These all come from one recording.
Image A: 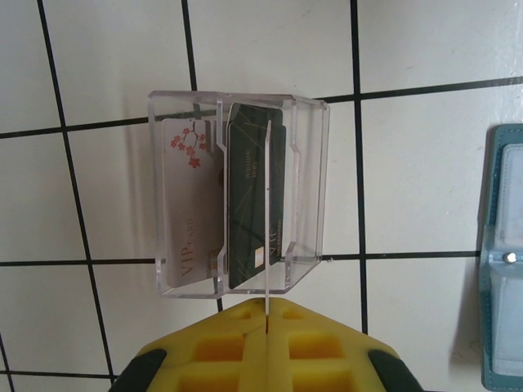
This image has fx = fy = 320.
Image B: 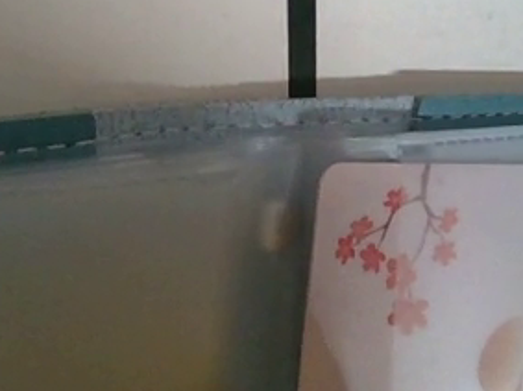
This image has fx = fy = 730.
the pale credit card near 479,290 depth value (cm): 11
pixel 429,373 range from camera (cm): 11
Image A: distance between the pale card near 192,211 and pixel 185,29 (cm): 12
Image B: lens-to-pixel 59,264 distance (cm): 8
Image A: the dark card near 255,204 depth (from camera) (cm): 18
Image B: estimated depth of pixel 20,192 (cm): 8
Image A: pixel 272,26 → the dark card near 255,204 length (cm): 11
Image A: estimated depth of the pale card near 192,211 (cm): 17
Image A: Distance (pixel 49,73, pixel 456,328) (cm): 32
